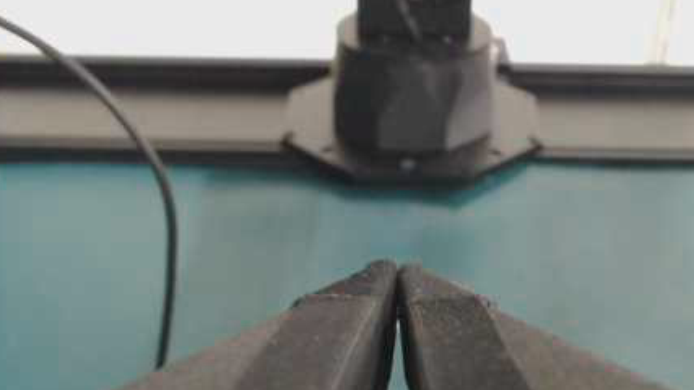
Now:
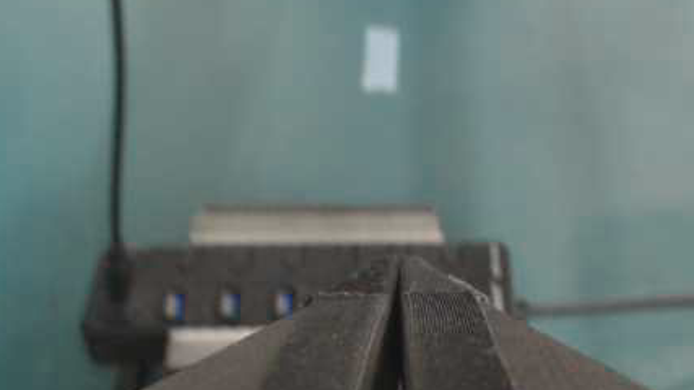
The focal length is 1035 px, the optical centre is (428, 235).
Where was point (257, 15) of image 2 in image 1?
[274, 262]
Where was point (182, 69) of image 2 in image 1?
[205, 309]
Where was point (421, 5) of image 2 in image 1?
[423, 255]
